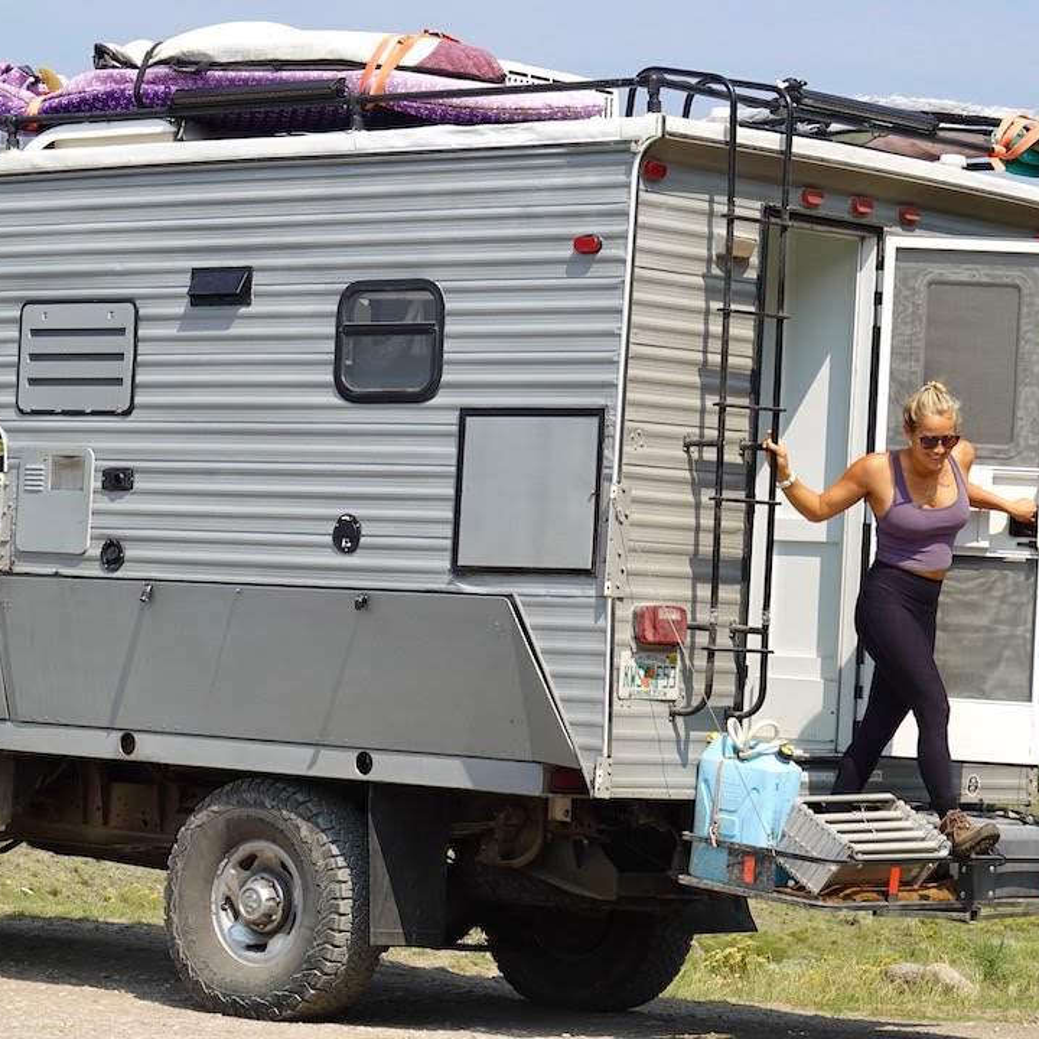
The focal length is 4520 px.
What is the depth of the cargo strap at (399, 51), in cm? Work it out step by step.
Edge pixels: (360, 93), (430, 32)
Real size ≈ 37.0 cm
Size in pixels = √((430 − 360)² + (93 − 32)²) = 93 px
Depth = focal length × real size / size in pixels = 4520 × 37.0 / 93 = 1798.3 cm
